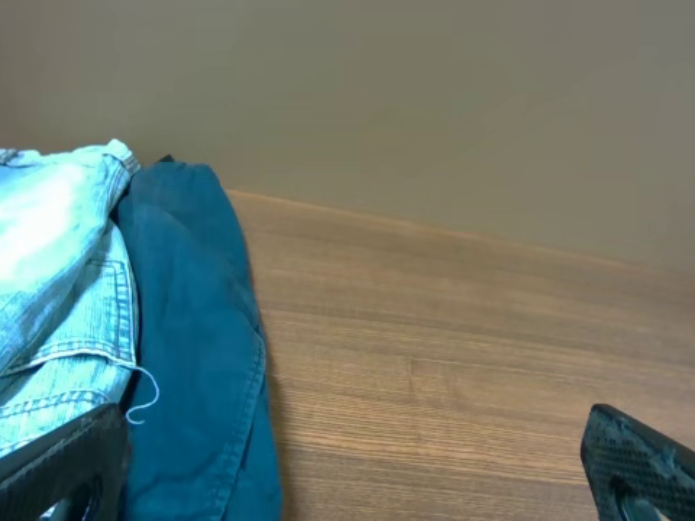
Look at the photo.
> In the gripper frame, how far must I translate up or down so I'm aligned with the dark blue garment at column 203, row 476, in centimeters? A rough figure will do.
11 down
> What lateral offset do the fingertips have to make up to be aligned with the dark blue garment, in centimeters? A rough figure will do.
7 to the left
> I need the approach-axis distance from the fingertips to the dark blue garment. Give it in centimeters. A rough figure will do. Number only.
8
